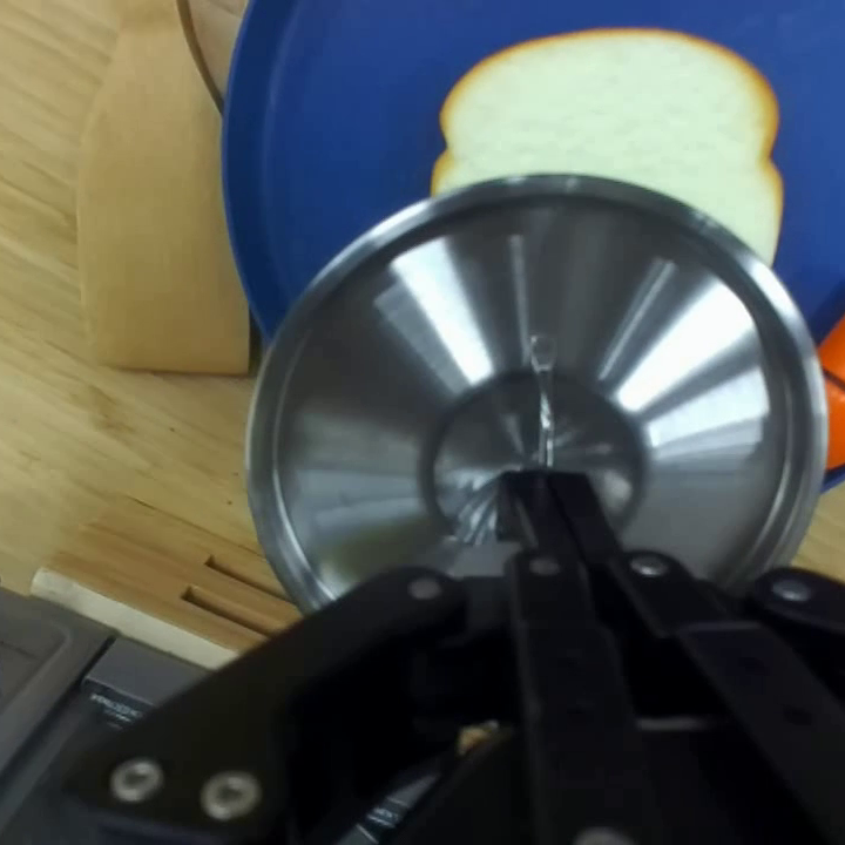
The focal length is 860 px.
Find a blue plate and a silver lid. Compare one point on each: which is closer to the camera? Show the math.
Blue plate: pixel (339, 129), depth ≈ 28.5 cm
Silver lid: pixel (678, 364), depth ≈ 17.3 cm
Compare the depths: 17.3 < 28.5
Closer: silver lid
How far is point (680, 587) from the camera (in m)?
0.122
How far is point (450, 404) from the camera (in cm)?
17.7
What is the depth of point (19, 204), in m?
0.310
